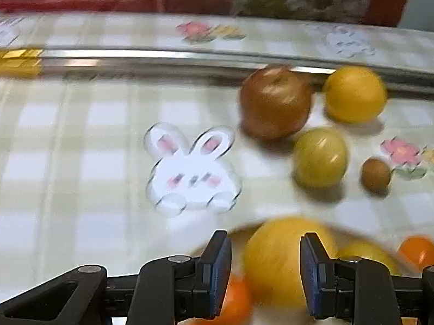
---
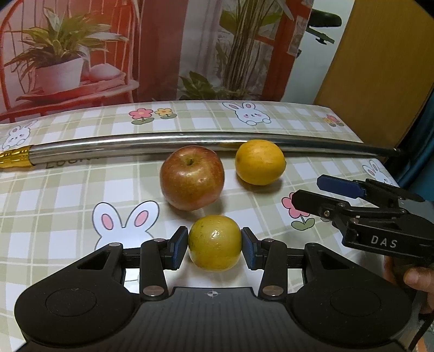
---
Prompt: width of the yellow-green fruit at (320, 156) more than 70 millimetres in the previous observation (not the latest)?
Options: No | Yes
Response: No

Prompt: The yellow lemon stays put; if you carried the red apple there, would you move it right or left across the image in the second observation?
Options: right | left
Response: right

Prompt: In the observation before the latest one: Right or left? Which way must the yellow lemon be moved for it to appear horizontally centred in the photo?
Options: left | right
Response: left

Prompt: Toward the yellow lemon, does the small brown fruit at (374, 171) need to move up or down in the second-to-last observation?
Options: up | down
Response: up

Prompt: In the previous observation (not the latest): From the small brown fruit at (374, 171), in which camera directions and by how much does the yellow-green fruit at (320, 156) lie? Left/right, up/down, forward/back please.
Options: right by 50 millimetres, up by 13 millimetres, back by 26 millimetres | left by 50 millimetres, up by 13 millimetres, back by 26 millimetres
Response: left by 50 millimetres, up by 13 millimetres, back by 26 millimetres

